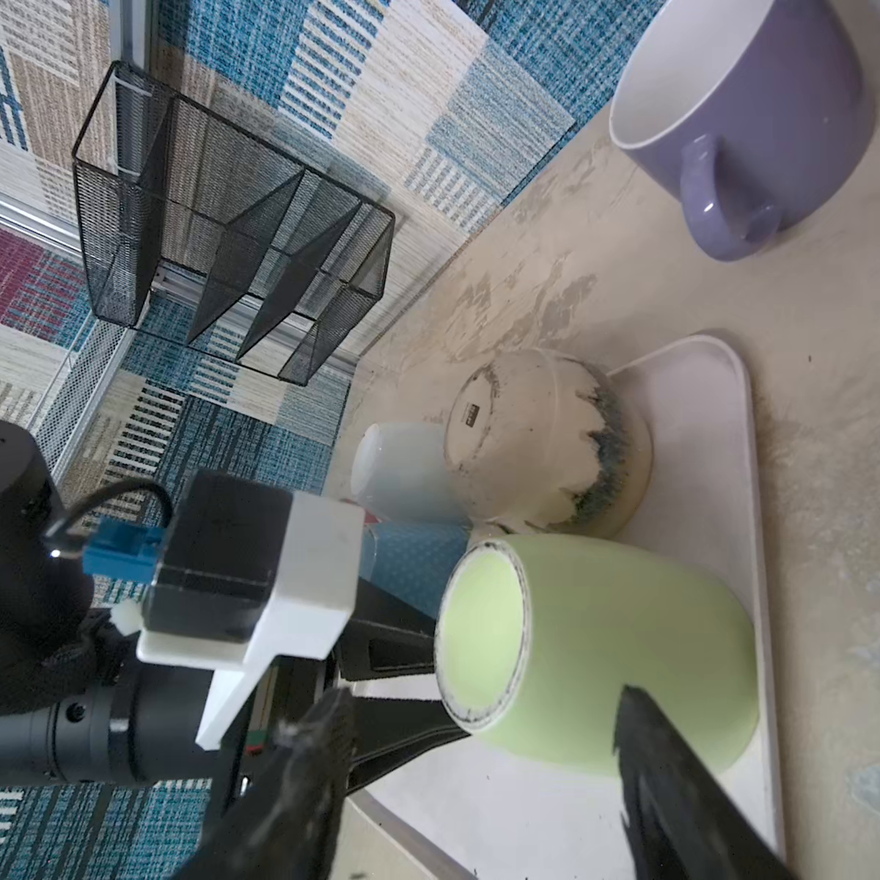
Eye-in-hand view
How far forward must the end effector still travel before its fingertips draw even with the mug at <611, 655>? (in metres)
0.055

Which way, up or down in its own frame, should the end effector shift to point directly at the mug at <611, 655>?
down

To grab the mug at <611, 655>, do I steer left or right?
right

